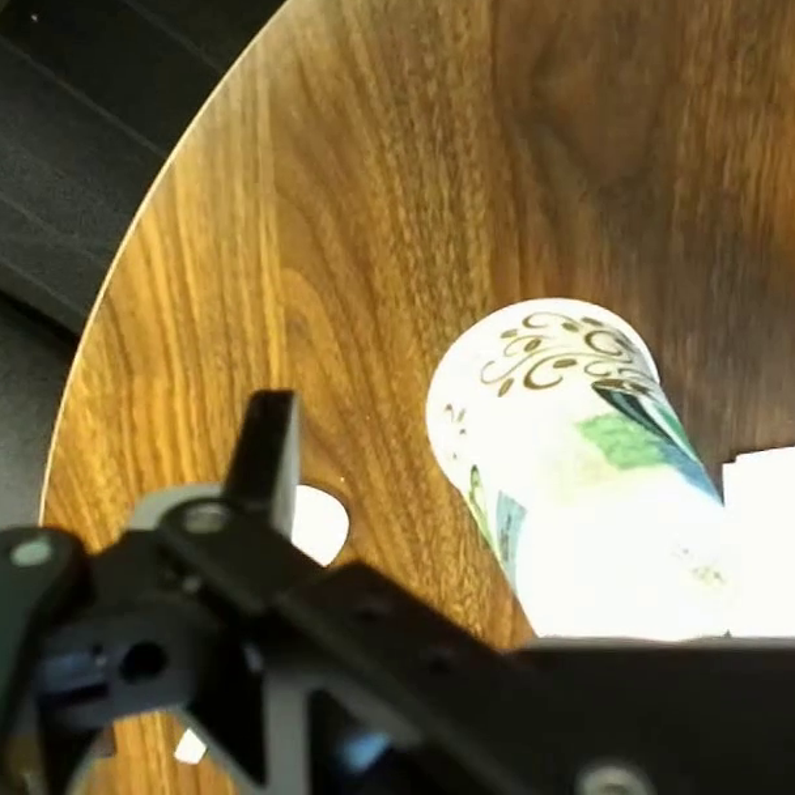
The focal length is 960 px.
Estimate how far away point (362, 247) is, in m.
0.338
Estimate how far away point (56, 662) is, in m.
0.097
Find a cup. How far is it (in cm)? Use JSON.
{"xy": [565, 456], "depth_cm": 26.8}
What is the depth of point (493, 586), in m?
0.390
